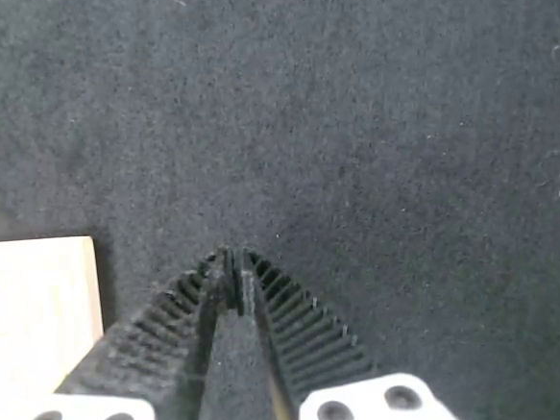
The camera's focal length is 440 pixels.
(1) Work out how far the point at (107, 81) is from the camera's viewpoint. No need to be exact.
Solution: Approx. 14 cm
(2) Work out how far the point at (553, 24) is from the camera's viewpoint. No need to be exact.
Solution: Approx. 14 cm
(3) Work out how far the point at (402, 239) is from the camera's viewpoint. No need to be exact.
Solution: Approx. 15 cm
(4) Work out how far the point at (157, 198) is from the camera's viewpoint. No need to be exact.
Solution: Approx. 15 cm
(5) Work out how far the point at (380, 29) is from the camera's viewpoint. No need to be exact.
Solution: Approx. 14 cm
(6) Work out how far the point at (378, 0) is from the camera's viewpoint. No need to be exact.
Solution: Approx. 14 cm
